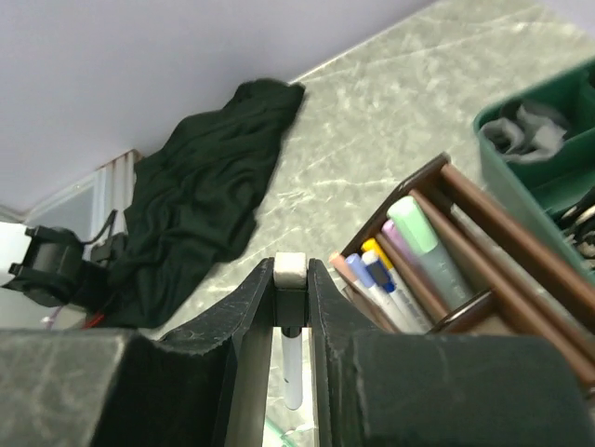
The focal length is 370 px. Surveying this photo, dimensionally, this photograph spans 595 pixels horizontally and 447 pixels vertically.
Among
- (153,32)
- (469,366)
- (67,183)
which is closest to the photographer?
(469,366)

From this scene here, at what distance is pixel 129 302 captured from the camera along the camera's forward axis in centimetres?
51.2

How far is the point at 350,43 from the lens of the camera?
0.666m

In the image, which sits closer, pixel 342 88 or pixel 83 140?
pixel 342 88

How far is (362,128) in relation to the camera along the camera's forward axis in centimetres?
52.7

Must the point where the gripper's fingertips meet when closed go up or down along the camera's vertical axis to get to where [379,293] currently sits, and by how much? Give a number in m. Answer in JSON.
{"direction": "down", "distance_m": 0.044}

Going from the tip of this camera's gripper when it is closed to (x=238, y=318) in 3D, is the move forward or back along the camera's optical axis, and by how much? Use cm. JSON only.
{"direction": "back", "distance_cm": 6.3}

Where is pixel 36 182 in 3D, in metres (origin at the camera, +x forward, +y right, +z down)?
(0.713, -0.528, -0.078)

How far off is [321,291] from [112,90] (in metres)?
0.655

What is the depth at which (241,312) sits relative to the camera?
0.090 meters

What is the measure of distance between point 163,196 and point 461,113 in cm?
45.6

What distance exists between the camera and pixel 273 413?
38.6cm

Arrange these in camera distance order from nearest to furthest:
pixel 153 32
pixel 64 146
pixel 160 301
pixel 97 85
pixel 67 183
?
pixel 160 301 → pixel 153 32 → pixel 97 85 → pixel 64 146 → pixel 67 183

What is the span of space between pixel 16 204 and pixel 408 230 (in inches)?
32.05

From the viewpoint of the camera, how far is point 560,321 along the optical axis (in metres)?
0.233

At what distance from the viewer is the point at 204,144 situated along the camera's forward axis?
0.565 m

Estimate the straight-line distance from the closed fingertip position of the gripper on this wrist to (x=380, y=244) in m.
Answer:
0.181

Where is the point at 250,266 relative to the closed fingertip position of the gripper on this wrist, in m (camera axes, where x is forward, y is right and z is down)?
(0.336, -0.066, 0.041)

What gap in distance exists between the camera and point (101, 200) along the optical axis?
67.3 cm

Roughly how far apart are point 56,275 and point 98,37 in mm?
360

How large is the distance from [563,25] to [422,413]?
62.9 cm

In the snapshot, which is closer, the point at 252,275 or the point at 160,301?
the point at 252,275

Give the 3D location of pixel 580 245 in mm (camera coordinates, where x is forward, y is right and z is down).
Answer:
(305, 233, 20)

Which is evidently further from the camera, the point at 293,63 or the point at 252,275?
the point at 293,63

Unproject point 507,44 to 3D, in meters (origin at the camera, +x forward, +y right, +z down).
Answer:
(0.503, 0.282, -0.246)

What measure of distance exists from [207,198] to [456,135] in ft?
1.151

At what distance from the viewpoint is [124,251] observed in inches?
21.45
